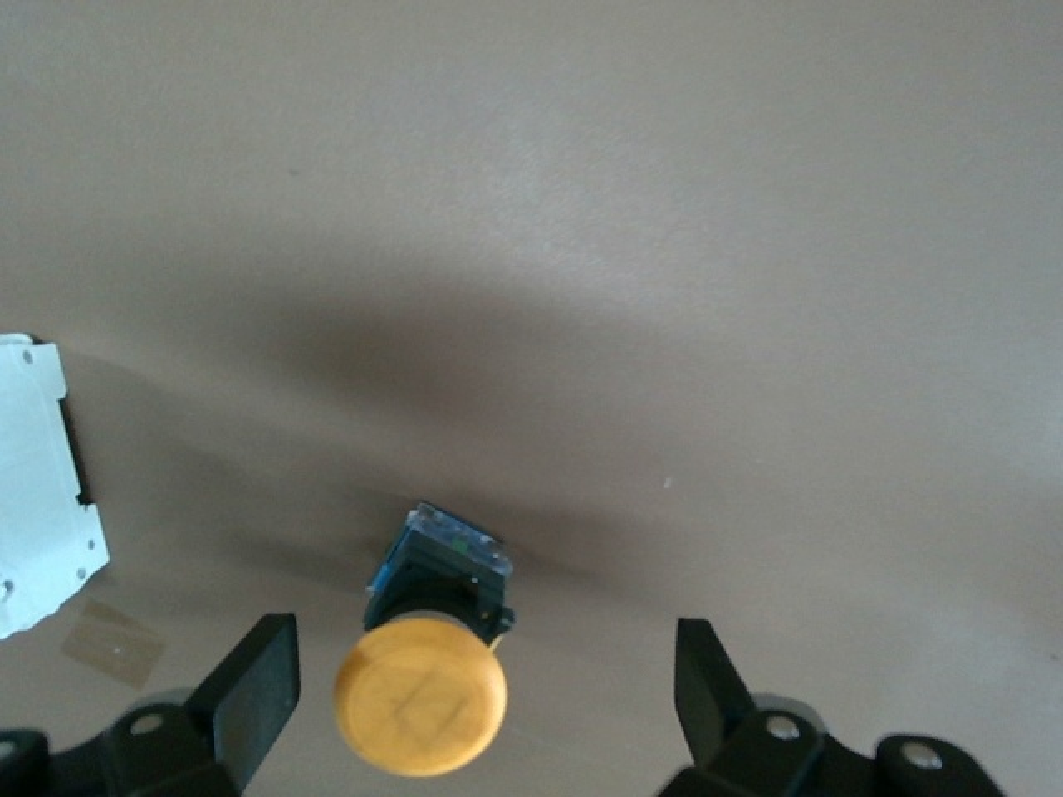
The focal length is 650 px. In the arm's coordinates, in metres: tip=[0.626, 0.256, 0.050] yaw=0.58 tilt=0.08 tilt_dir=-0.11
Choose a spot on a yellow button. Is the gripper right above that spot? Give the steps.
Yellow button: pixel (419, 706)
Where the gripper would land: (493, 634)
Error right in the picture ≈ -0.016 m
Error up in the picture ≈ -0.003 m
Picture right, in the arm's axes = (cos(yaw), sin(yaw)) = (cos(0.58), sin(0.58)) = (0.836, 0.548)
Picture up, in the arm's axes = (-sin(yaw), cos(yaw)) = (-0.548, 0.836)
Move = error right × picture right + error up × picture up = -0.016 × (0.836, 0.548) + (-0.003) × (-0.548, 0.836) = (-0.012, -0.011) m
Target = tip + move = (0.626, 0.256) + (-0.012, -0.011) = (0.614, 0.245) m
Length of the move = √((-0.012)² + (-0.011)²) = 0.016 m
Lined up (within 0.02 m)? 0.016 < 0.02, so yes
